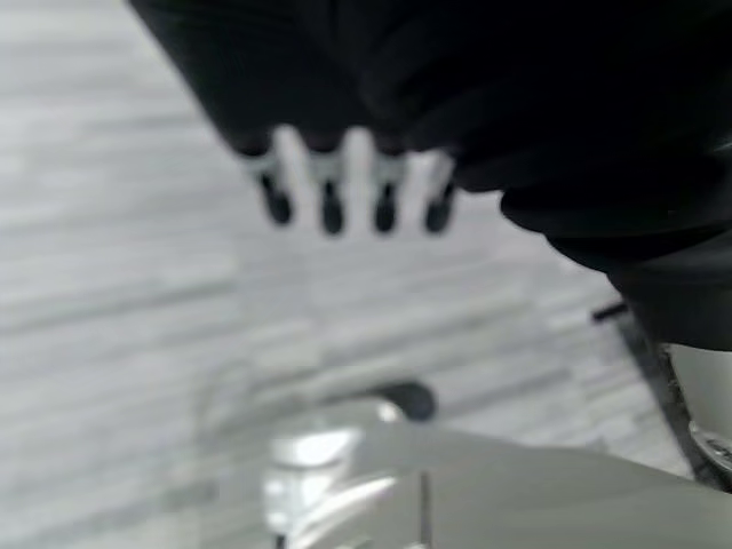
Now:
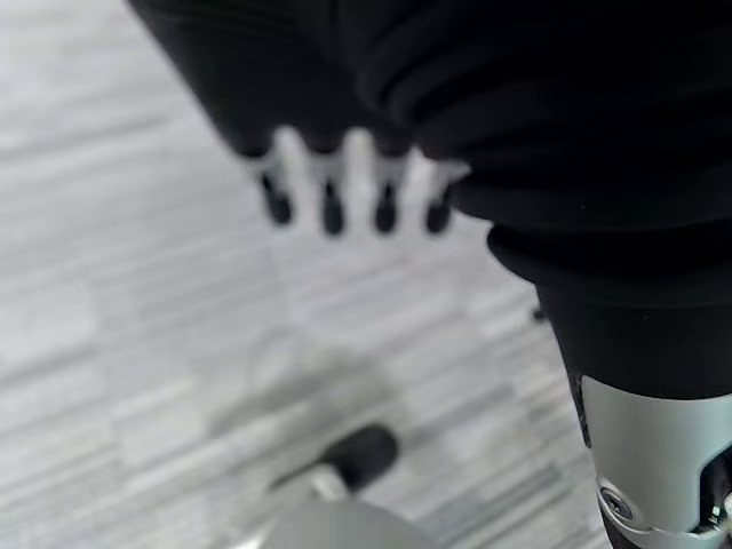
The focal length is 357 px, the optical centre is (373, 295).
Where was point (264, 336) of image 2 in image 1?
[368, 297]
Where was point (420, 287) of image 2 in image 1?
[496, 277]
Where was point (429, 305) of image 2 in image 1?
[503, 293]
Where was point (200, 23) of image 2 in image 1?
on the gripper
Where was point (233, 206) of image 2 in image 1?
[347, 188]
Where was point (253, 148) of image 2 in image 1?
on the gripper
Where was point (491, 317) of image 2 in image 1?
[555, 311]
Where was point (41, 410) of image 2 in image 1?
[190, 326]
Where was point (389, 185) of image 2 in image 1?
on the gripper
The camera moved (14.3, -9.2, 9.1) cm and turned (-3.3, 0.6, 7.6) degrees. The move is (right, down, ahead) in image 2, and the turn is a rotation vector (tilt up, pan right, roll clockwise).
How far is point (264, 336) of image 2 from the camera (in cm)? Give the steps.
In image 1: (368, 297)
Lens distortion: small
Without the rotation = (368, 297) rotated by (3.3, -0.6, -7.6) degrees = (363, 277)
Shift in x = 363 - 264 = 99 px
Pixels from centre = 363 - 373 = -10 px
Depth = (focal length * move right - pixels from centre * move ahead) / shift = (357 * 14.3 - (-10) * 9.1) / 99 = (5105.1 - (-91)) / 99 = 5196.1 / 99 = 52.5 cm
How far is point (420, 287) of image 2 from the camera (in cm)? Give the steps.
In image 1: (496, 277)
Lens distortion: small
Without the rotation = (496, 277) rotated by (3.3, -0.6, -7.6) degrees = (488, 241)
Shift in x = 488 - 420 = 68 px
Pixels from centre = 488 - 373 = 115 px
Depth = (focal length * move right - pixels from centre * move ahead) / shift = (357 * 14.3 - 115 * 9.1) / 68 = (5105.1 - 1046.5) / 68 = 4058.6 / 68 = 59.7 cm
